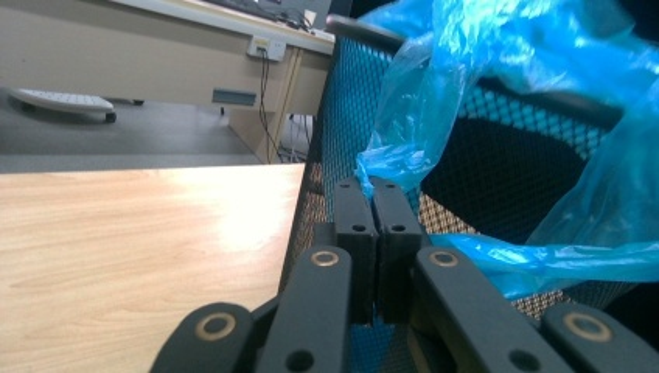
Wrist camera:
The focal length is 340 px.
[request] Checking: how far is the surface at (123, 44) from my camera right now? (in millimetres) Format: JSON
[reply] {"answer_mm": 1225}
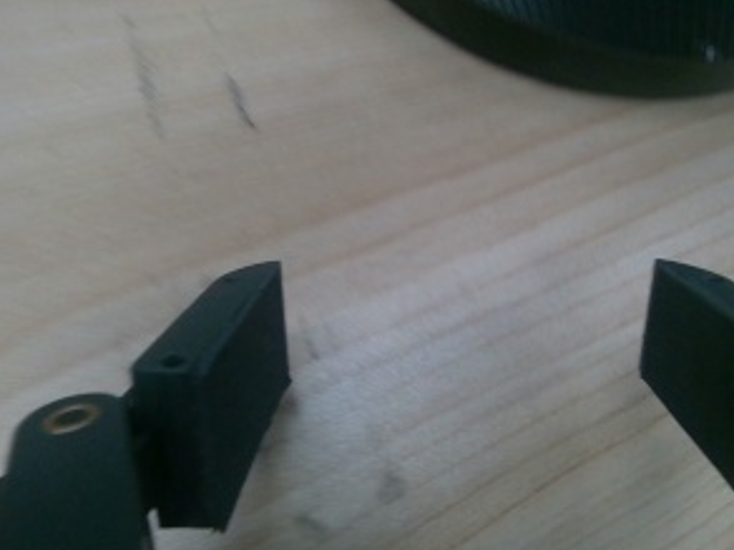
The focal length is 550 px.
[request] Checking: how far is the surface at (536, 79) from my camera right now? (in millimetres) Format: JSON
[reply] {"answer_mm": 172}
